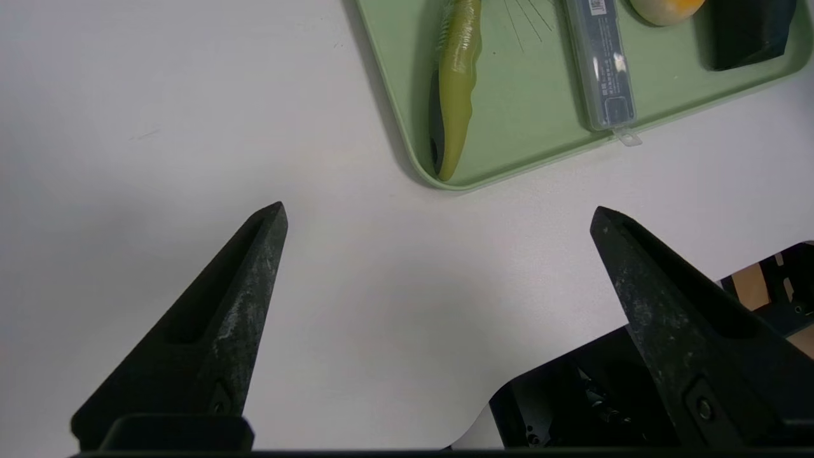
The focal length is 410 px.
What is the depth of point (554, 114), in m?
0.30
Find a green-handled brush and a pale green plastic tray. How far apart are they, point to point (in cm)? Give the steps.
Green-handled brush: pixel (459, 45), depth: about 25.8 cm
Pale green plastic tray: pixel (530, 132), depth: about 30.0 cm
Gap across the image: about 7.3 cm
Depth gap = 30.0 - 25.8 = 4.2 cm
Distance = sqrt(gap across the image^2 + depth gap^2) = sqrt(7.3^2 + 4.2^2) = 8.4 cm
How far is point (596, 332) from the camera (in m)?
0.32
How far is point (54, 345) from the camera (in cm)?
23.5
